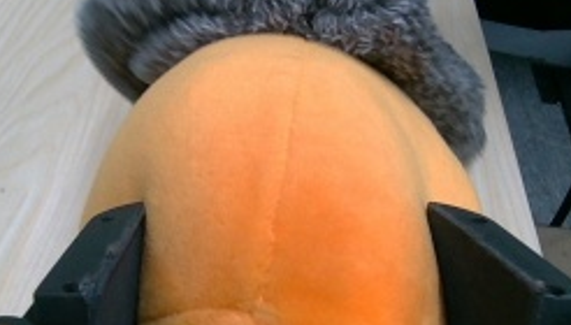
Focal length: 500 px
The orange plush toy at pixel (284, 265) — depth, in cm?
Estimated at 8.2 centimetres.
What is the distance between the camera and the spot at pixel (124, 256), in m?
Around 0.077 metres.
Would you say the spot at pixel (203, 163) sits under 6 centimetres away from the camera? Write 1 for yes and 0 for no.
0
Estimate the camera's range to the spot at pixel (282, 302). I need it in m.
0.080 metres, roughly.
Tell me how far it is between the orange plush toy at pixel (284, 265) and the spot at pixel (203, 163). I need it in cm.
Estimated: 2.4 centimetres.
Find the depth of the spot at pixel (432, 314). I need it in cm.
Its depth is about 8.8 centimetres.
